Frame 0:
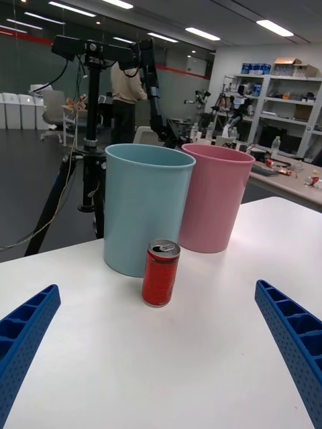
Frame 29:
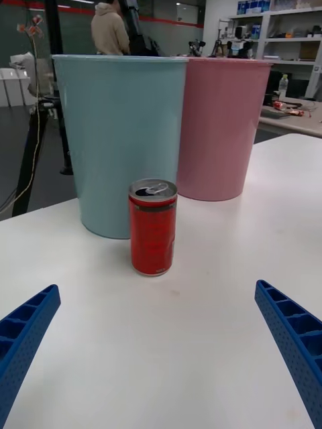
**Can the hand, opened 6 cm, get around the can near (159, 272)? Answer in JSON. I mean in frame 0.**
{"value": true}

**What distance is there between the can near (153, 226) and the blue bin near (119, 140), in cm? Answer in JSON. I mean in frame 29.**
{"value_cm": 10.5}

